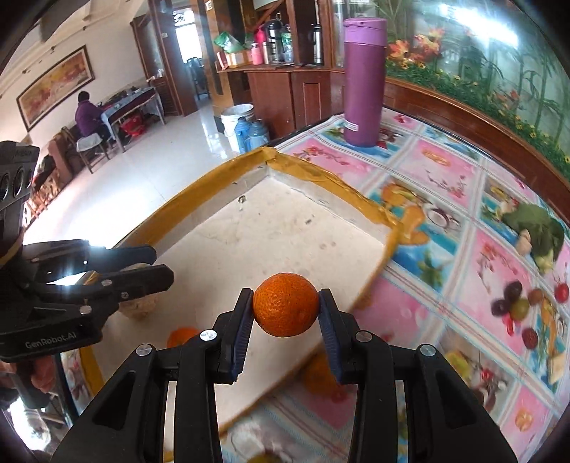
[INFO] lens-to-tablecloth near 445,185 distance: 25.2 cm
[INFO] Euclidean the surface at 222,72–the tablecloth near 445,185: 199.8 cm
[INFO] the surface at 222,72 depth (from camera): 147.0 cm
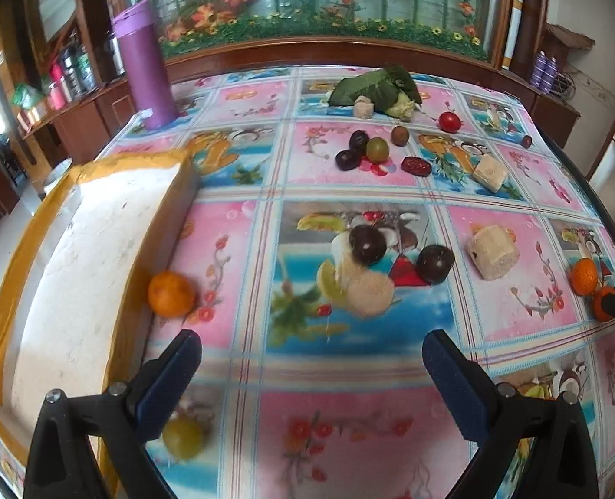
[INFO] lens-to-red tomato near 450,122 distance: 29.0 cm
[INFO] Euclidean the purple bottle near 144,64–the red tomato near 450,122: 43.9 cm
[INFO] the yellow-green fruit near 183,437 depth (from camera): 10.1 cm
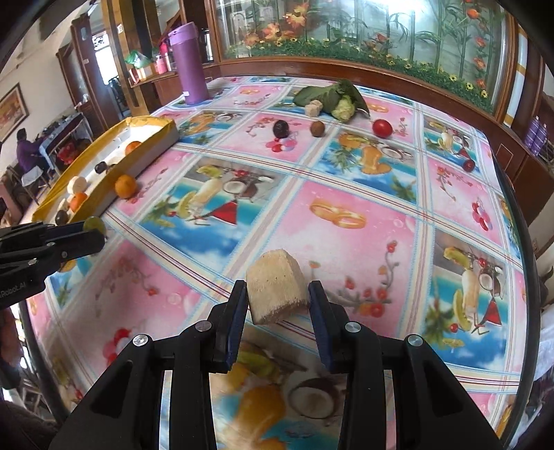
[INFO] lens-to-surface at 251,330 distance: 13.6 cm
[INFO] Euclidean the surface at 323,336–the beige cut chunk near 277,291: 3.3 cm
[INFO] the beige cut chunk near 277,291 depth (from camera): 10.1 cm
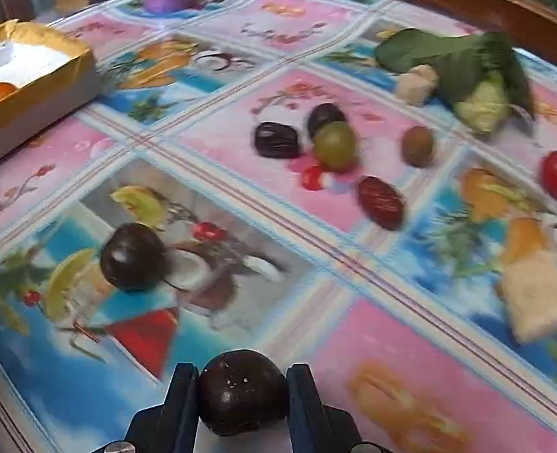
[INFO] lens-to-table near 471,358 distance: 14.9 cm
[INFO] Euclidean the table near 471,358–the surface at 94,393: 15.2 cm
[INFO] the dark round fruit near 241,401 depth (from camera): 10.4 cm
